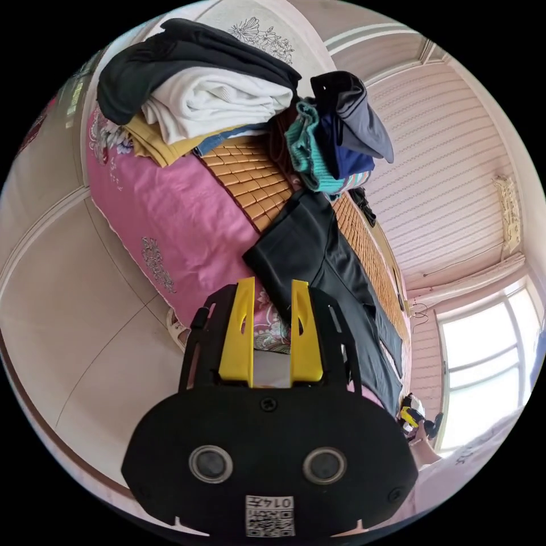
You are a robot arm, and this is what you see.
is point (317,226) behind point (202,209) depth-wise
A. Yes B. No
A
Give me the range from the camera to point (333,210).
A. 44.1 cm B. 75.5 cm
A
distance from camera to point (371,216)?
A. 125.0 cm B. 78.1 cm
A
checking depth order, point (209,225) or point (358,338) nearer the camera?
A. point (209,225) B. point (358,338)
A
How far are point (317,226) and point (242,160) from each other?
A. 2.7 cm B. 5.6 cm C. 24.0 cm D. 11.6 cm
C
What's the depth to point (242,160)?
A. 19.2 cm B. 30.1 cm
B
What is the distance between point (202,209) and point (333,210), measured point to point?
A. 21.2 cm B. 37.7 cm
B
